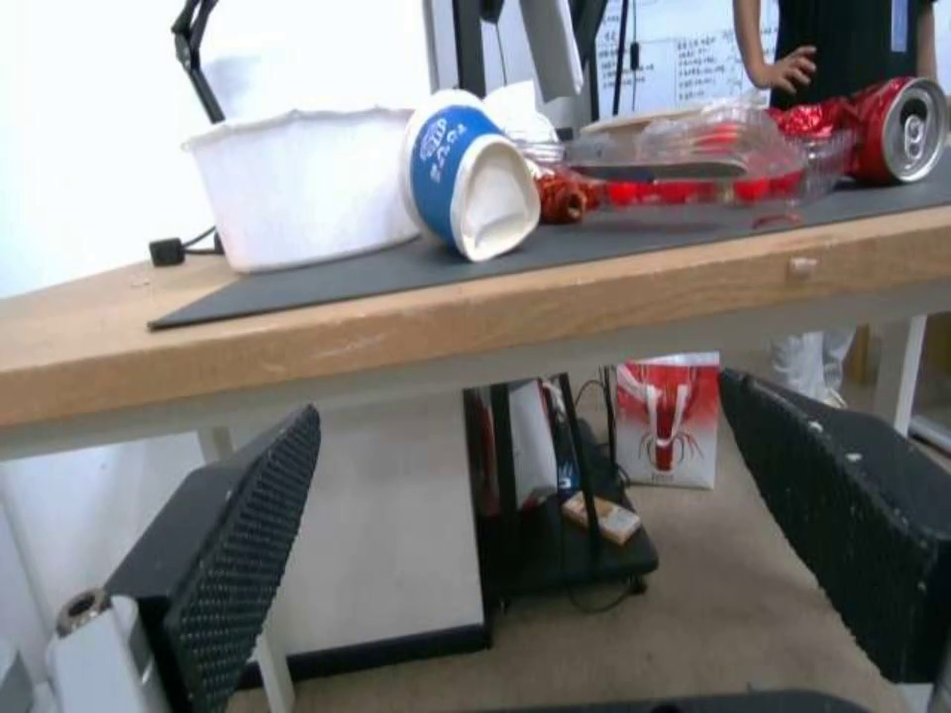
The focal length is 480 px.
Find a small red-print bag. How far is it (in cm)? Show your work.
Position in the image: (669, 420)
Endpoints: (615, 418), (718, 421)
Size in pixels = sqrt((718 - 615)^2 + (421 - 418)^2) = 103 px
True size ≈ 28.7 cm
Depth = focal length * true size / size in pixels = 480 * 28.7 / 103 = 133.7 cm
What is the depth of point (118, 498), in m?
0.948
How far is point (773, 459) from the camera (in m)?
0.097
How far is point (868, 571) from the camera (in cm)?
7.3
